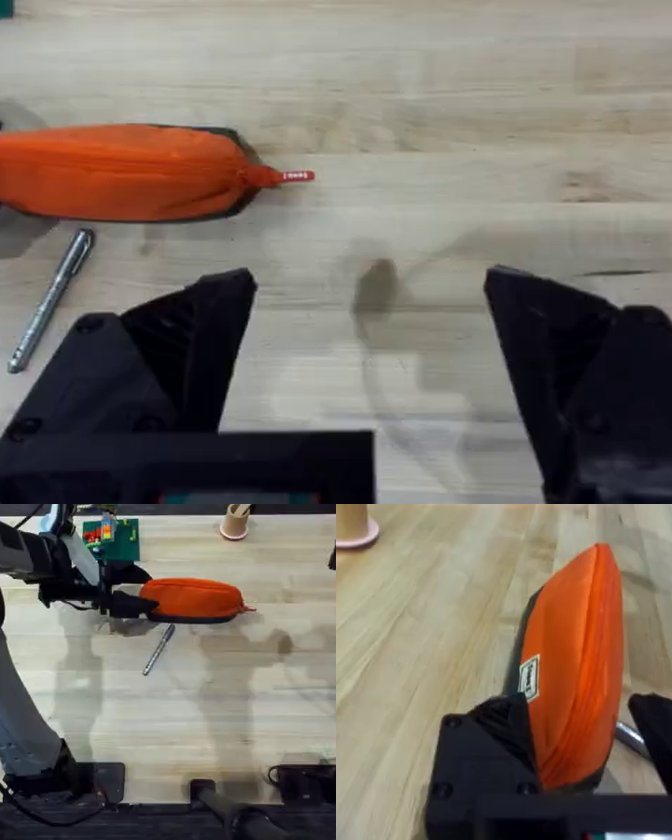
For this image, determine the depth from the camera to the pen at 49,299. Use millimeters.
Roughly 473 mm from the viewpoint.

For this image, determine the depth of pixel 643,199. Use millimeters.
Roughly 397 mm from the viewpoint.

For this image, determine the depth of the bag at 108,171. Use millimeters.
Roughly 378 mm from the viewpoint.

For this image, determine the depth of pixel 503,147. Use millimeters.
Roughly 419 mm from the viewpoint.

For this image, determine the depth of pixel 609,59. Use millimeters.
Roughly 408 mm from the viewpoint.

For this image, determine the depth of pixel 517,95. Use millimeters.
Roughly 419 mm from the viewpoint.

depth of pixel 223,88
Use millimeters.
Maybe 465 mm.

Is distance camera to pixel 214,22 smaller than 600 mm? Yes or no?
Yes.

